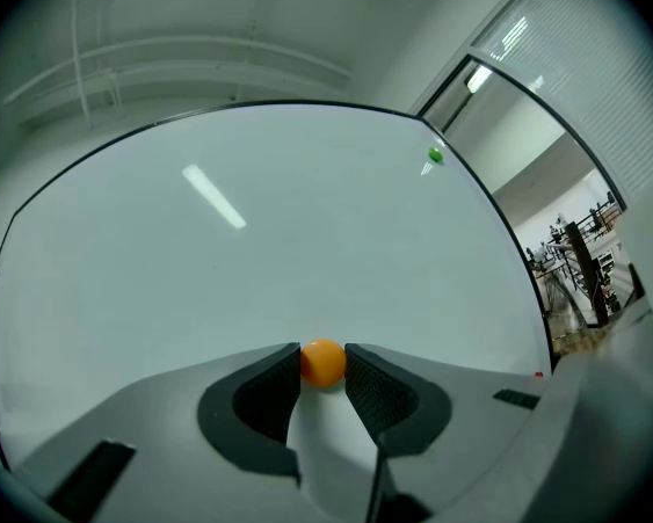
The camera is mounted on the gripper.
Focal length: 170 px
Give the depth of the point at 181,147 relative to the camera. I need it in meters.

That's 0.157 meters.

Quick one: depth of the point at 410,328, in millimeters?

Estimated at 127 millimeters.

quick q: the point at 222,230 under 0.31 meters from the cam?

Yes

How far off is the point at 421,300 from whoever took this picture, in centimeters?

I'd estimate 13.9 centimeters.

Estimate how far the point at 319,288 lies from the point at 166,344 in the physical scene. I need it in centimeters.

About 11.9 centimeters, straight-line.

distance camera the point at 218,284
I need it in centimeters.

Estimated at 11.3 centimeters.

